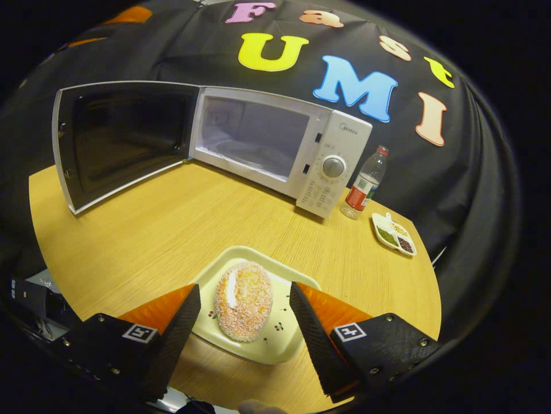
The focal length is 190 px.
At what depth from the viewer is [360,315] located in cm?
8.8

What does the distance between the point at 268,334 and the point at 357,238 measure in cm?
31.4

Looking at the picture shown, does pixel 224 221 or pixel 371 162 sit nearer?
pixel 224 221

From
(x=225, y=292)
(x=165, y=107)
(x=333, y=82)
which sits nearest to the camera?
(x=225, y=292)

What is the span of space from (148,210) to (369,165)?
485mm

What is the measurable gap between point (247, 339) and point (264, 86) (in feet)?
2.978

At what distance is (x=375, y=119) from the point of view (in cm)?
59.9

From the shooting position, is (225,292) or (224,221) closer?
(225,292)

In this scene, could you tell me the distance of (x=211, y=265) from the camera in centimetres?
20.3

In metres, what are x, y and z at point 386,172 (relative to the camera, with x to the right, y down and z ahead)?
(0.479, -0.163, 0.671)

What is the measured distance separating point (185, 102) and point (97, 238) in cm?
35.7

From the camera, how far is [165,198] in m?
0.294

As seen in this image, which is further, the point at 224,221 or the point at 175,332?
the point at 224,221

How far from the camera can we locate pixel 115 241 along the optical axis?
0.180m

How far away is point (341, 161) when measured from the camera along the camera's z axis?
0.319 meters

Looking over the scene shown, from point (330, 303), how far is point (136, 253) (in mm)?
232

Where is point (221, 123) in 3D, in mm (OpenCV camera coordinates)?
(-131, -245, 416)

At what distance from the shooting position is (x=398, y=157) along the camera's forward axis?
62.8 centimetres

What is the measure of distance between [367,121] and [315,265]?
679 mm

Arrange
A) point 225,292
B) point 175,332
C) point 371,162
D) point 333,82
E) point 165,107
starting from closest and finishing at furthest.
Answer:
point 175,332, point 225,292, point 165,107, point 371,162, point 333,82

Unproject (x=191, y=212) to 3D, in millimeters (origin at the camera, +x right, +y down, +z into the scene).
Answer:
(-142, 10, 289)

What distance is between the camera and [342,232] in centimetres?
39.7

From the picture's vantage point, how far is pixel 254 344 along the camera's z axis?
0.476 ft
